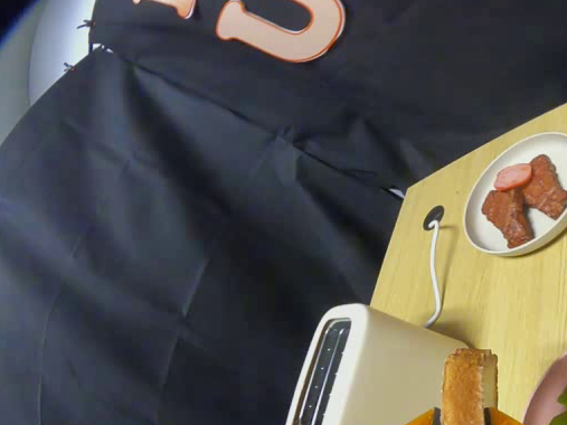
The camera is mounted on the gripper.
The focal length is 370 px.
(1) What depth does the camera see the white toaster at (365, 389) at?
Solution: 283 mm
(2) Which has the lower depth value, the point at (292, 332) or the point at (545, 172)?
Solution: The point at (545, 172)
(3) Estimate the distance from the camera to the point at (493, 202).
Solution: 438 mm
(4) Would you say the point at (479, 38) or the point at (243, 34) is farther from the camera?
Solution: The point at (243, 34)
